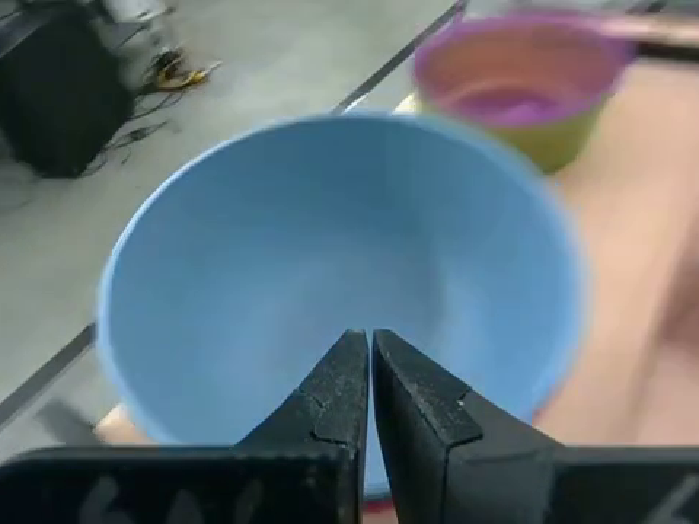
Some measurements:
| range to the spot at pixel (152, 239) | 0.18 metres. |
| range to the spot at pixel (257, 96) | 2.36 metres. |
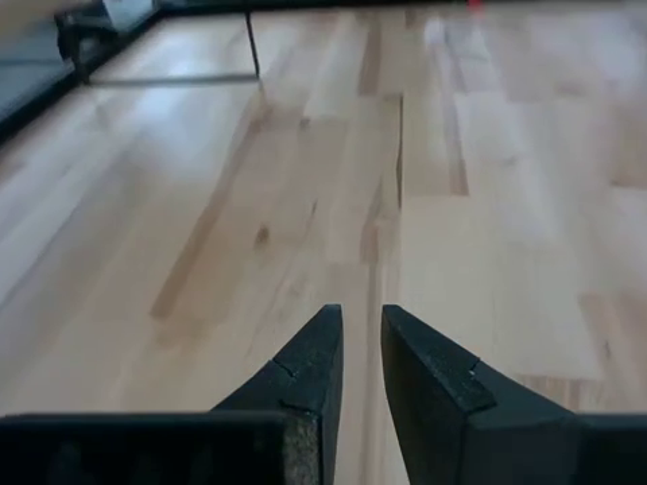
| range to the spot at pixel (489, 407) | 0.06 metres. |
| range to the spot at pixel (631, 46) | 0.44 metres. |
